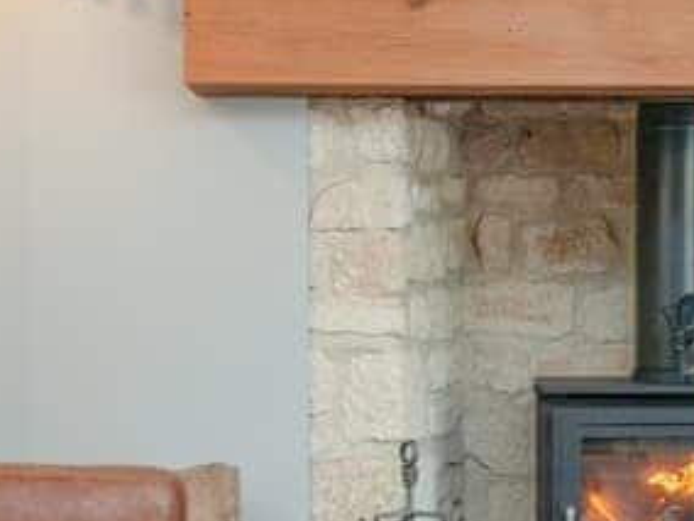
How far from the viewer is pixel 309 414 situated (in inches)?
119

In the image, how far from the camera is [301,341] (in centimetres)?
303

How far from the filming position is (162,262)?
10.0 feet

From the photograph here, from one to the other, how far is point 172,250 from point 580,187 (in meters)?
0.95

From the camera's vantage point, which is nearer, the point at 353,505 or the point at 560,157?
the point at 353,505

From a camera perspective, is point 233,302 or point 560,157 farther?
point 560,157

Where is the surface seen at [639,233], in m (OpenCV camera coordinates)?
(0.55, -0.05, 3.27)

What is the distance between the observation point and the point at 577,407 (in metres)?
3.04

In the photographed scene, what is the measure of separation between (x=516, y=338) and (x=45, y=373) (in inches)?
40.0

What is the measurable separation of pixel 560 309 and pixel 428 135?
0.58 meters

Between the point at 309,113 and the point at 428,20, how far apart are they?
278 mm

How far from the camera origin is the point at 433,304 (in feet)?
10.7

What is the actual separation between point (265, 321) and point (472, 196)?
72 centimetres

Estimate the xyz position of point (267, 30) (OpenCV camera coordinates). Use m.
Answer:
(-0.13, -0.38, 2.91)

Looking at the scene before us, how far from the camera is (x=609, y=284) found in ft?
11.7

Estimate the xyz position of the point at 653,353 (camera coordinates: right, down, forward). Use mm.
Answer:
(562, 170, 3198)

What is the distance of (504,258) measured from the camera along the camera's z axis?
11.8 ft

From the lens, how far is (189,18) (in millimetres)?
2923

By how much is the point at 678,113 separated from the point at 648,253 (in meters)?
0.26

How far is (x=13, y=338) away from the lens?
3075 millimetres
